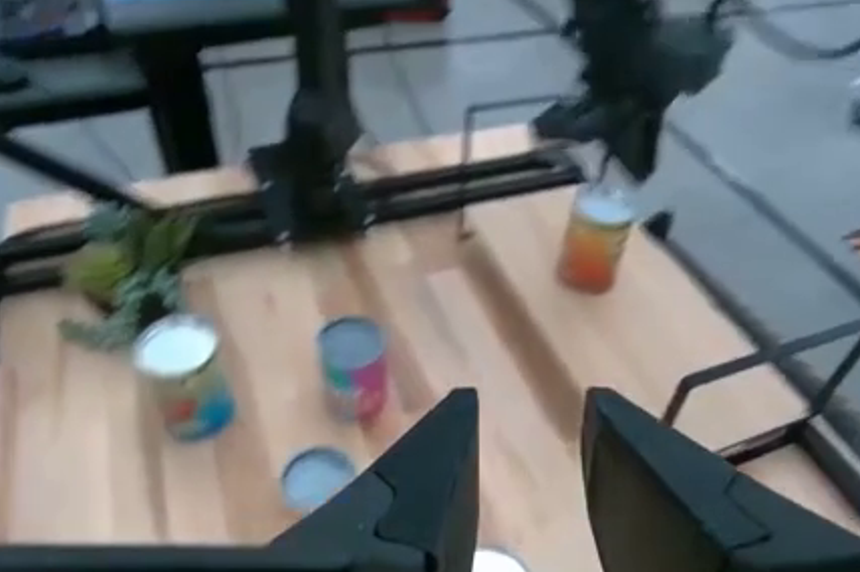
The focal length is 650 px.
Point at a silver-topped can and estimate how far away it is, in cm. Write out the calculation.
Location: (174, 349)
Edge pixels: (161, 321), (216, 431)
Size in pixels = √((216 − 161)² + (431 − 321)²) = 123 px
Real size ≈ 11.3 cm
Distance from the camera = focal length × real size / size in pixels = 650 × 11.3 / 123 = 59.7 cm
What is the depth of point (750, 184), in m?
2.614
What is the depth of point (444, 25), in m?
3.429
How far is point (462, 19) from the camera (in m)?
3.482
